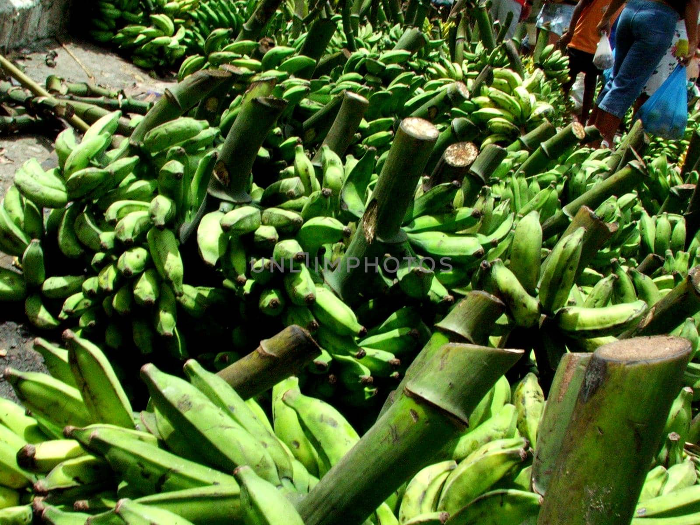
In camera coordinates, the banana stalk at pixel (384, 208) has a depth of 1.7 metres.
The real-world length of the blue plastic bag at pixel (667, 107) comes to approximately 0.3 metres.
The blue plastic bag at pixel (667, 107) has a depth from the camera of 3.4 metres.
